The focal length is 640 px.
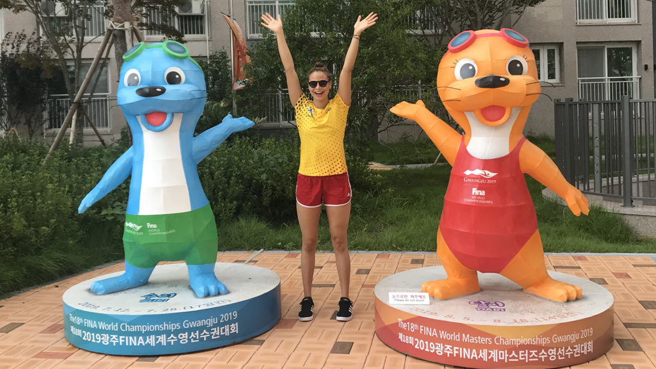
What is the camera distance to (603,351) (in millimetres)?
4098

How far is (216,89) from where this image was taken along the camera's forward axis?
56.7ft

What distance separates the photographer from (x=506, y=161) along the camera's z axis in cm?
429

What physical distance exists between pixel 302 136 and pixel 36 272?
11.3 feet

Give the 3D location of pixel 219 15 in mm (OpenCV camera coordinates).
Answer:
(-3188, -4956, 18875)

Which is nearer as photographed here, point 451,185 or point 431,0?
point 451,185

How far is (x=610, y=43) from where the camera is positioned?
19.8 metres

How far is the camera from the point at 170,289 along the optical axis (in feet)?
16.1

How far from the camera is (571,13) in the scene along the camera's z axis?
1919 cm

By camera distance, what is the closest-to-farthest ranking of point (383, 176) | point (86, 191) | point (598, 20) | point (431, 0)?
point (86, 191), point (383, 176), point (431, 0), point (598, 20)

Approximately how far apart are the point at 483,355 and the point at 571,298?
0.87 m

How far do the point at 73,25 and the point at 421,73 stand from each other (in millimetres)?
11442

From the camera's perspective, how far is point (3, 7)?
1543 cm

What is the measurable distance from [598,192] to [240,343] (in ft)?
19.8

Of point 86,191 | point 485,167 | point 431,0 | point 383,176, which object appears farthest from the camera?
point 431,0

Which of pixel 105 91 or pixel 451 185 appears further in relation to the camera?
pixel 105 91

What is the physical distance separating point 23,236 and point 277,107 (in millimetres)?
6311

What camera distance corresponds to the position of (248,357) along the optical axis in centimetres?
423

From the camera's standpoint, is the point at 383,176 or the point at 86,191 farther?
the point at 383,176

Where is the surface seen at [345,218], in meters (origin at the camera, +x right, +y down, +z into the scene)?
(0.13, 0.25, 4.76)

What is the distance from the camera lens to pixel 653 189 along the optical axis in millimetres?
10211

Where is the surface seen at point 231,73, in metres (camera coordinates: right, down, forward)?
(-2.55, -2.92, 17.00)

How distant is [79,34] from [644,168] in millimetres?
14426
